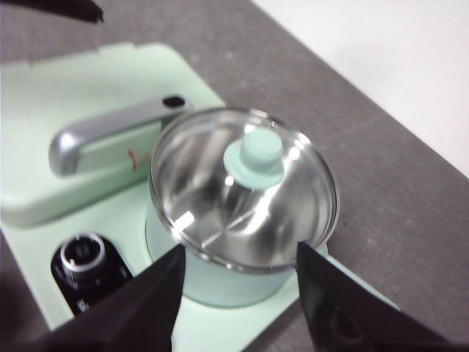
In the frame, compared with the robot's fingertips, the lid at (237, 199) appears higher.
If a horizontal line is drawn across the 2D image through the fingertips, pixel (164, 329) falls below it.
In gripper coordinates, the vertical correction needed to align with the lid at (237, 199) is 8 cm down.
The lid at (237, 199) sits 22 cm from the gripper's fingertips.
